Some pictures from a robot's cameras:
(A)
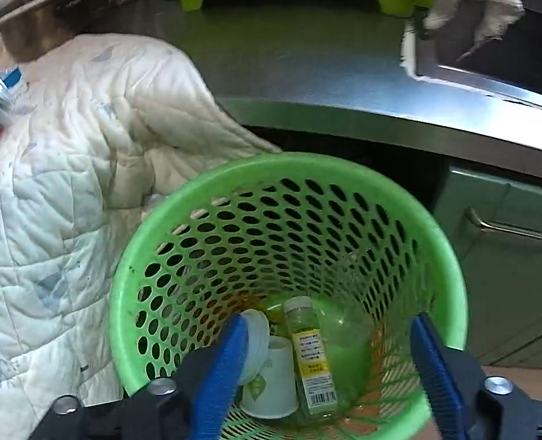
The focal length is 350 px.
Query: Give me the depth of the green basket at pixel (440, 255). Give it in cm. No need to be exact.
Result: around 24 centimetres
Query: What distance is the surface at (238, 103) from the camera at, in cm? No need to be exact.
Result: around 29 centimetres
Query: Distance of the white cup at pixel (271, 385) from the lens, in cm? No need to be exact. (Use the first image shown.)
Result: around 36 centimetres
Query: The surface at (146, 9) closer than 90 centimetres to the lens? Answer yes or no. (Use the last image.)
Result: yes
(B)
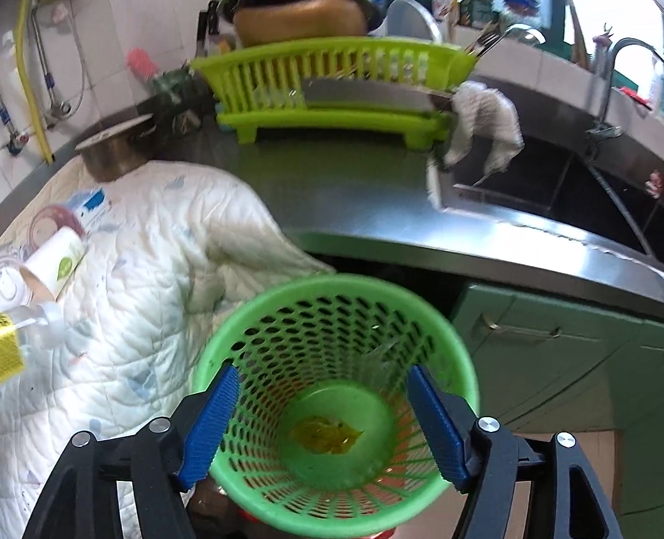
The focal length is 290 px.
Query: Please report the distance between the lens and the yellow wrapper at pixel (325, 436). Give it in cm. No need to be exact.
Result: around 40 centimetres
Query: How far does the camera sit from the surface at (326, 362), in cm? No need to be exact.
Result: around 43 centimetres
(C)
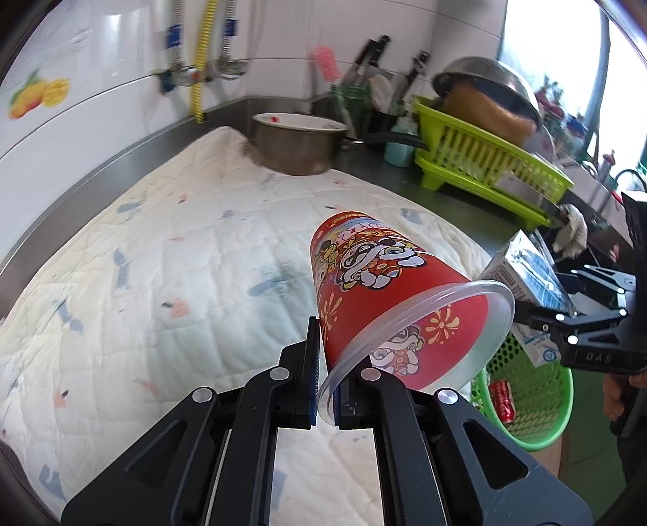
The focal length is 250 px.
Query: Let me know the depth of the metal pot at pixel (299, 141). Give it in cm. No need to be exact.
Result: around 40 centimetres
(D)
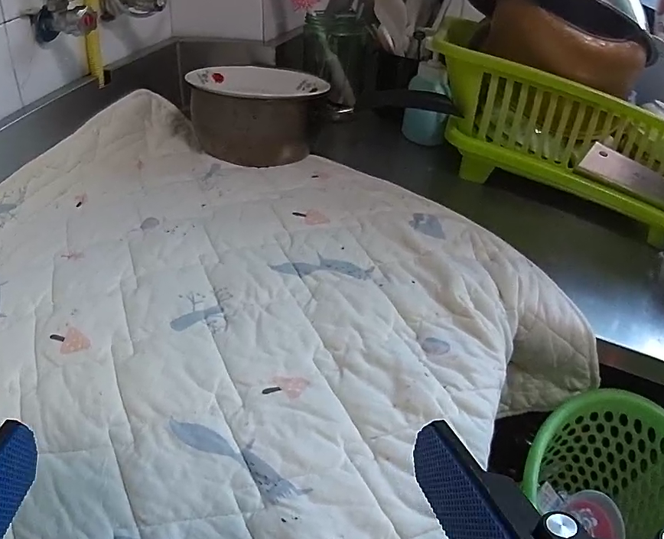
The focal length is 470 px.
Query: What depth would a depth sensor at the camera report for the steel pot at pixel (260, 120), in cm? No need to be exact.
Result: around 53 centimetres
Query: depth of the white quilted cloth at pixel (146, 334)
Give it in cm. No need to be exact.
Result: around 35 centimetres
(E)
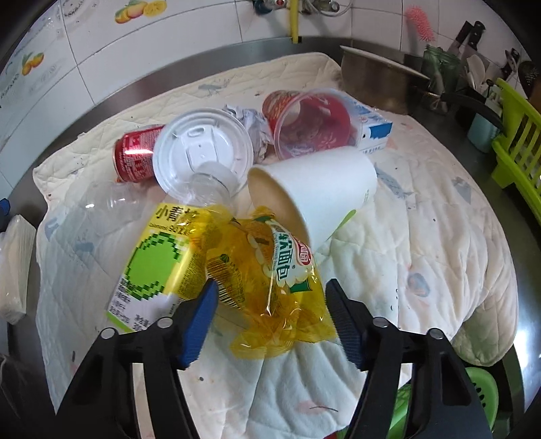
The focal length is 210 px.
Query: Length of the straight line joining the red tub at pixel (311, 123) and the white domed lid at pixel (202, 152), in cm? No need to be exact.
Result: around 11 centimetres
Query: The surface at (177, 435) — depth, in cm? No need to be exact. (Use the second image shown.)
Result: around 7 centimetres
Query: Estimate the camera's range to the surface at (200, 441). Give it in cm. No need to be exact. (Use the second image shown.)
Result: around 7 centimetres
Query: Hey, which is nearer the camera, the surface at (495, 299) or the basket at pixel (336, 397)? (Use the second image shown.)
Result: the surface at (495, 299)
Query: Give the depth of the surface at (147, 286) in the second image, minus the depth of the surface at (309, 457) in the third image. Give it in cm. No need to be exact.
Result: 10 centimetres
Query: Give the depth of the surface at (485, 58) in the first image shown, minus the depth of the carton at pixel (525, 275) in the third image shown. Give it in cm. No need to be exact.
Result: 18 centimetres
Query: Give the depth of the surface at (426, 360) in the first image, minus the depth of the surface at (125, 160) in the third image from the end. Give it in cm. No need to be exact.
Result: -17 centimetres
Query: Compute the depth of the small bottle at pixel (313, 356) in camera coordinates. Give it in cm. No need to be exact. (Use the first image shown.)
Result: around 39 centimetres
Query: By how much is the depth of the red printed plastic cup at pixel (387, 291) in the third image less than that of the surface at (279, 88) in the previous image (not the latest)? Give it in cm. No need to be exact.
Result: 54 centimetres
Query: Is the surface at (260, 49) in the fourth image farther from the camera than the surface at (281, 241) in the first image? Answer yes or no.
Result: yes
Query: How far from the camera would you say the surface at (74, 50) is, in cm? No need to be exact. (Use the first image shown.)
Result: around 42 centimetres
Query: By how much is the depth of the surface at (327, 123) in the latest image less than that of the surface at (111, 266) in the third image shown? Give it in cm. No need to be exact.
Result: 7 centimetres
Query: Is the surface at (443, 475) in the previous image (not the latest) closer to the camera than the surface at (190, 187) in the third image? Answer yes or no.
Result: yes
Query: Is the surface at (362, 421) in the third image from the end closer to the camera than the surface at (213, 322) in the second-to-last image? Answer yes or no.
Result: yes
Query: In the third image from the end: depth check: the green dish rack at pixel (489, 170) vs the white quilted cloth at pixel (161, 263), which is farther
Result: the green dish rack
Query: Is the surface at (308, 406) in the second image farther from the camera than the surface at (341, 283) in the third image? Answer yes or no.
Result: yes
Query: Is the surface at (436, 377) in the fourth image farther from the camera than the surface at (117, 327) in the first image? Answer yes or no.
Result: yes
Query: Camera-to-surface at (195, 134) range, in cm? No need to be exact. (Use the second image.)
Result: around 57 centimetres
